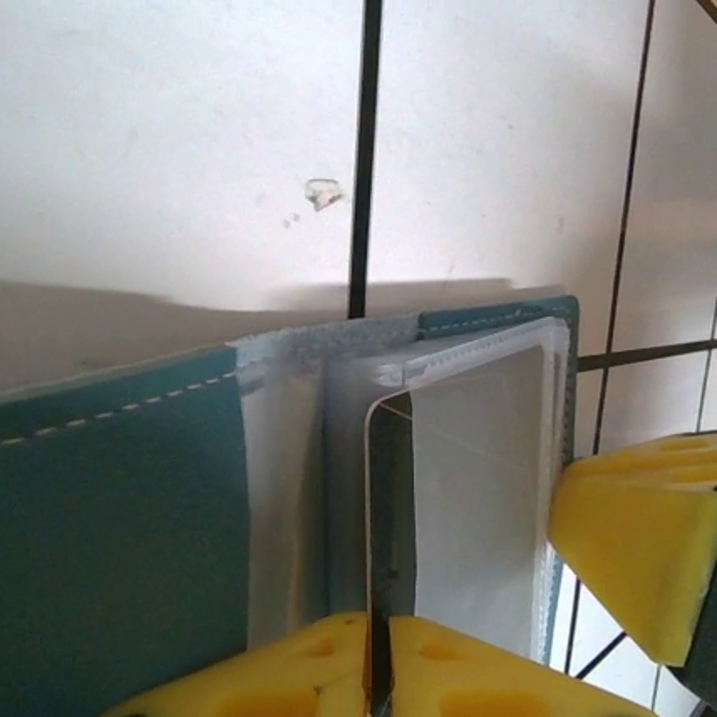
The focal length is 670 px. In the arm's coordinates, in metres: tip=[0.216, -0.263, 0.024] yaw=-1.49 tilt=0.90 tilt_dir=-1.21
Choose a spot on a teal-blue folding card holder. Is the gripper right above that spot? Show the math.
Teal-blue folding card holder: pixel (39, 536)
Where the gripper would land: (321, 619)
Offset right in the image ≈ -0.041 m
Offset up in the image ≈ 0.029 m
Image right, in the arm's axes = (cos(yaw), sin(yaw)) = (cos(-1.49), sin(-1.49)) = (0.081, -0.997)
Image up, in the arm's axes = (-sin(yaw), cos(yaw)) = (0.997, 0.081)
Move = offset right × image right + offset up × image up = -0.041 × (0.081, -0.997) + 0.029 × (0.997, 0.081) = (0.026, 0.043) m
New position = tip + move = (0.216, -0.263) + (0.026, 0.043) = (0.242, -0.220) m
Length of the move = √(0.026² + 0.043²) = 0.050 m
Lined up (within 0.02 m)? 0.050 ≥ 0.02, so no
